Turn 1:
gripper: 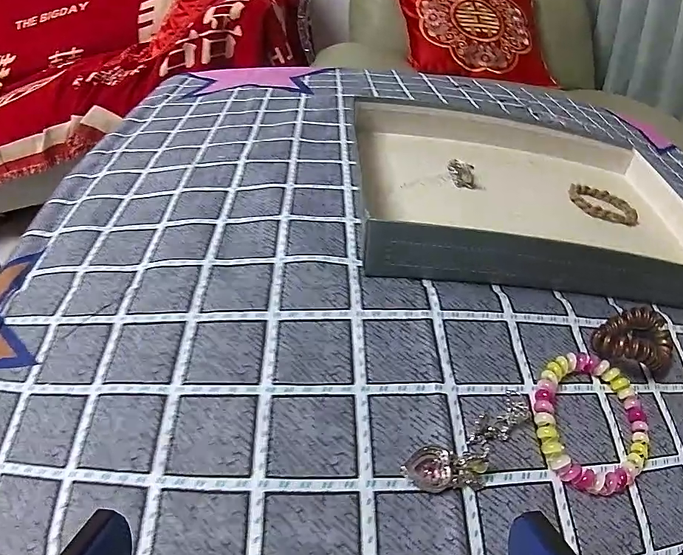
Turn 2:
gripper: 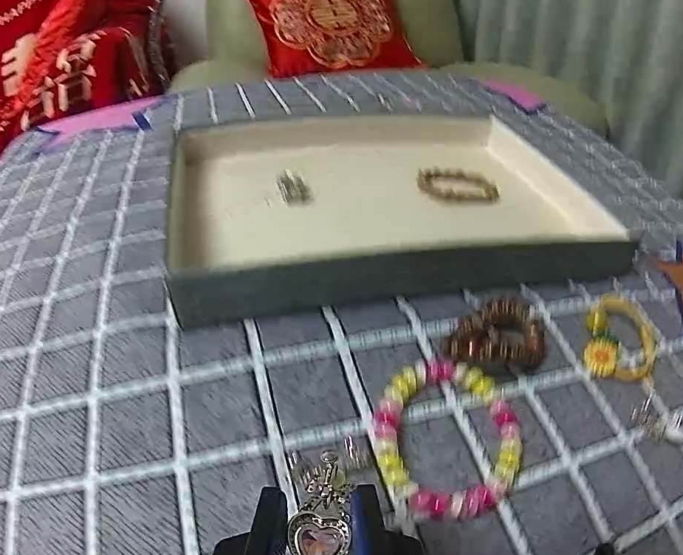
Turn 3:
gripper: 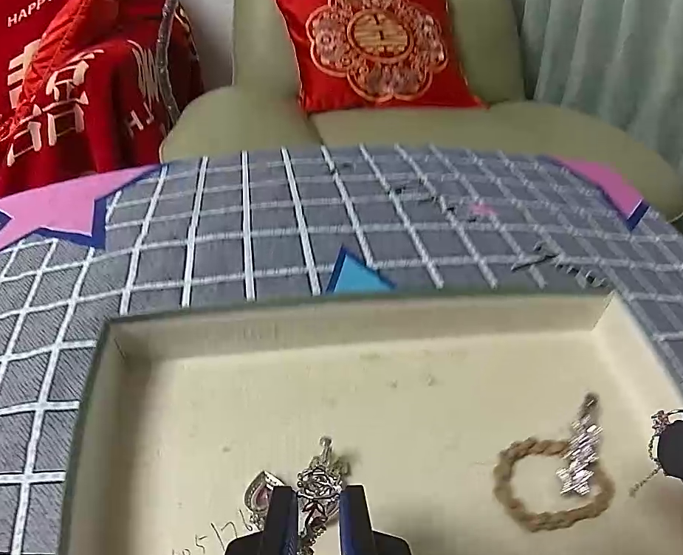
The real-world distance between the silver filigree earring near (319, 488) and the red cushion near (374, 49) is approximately 949 mm.
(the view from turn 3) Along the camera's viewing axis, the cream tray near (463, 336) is 245 mm out.
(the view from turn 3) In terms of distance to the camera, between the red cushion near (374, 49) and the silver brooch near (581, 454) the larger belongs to the red cushion.
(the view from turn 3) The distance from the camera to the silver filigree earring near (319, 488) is 167 mm.
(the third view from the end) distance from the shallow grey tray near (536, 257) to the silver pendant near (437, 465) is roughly 128 mm
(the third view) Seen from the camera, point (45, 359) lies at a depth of 221 mm.
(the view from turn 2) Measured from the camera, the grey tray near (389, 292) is 233 mm away.
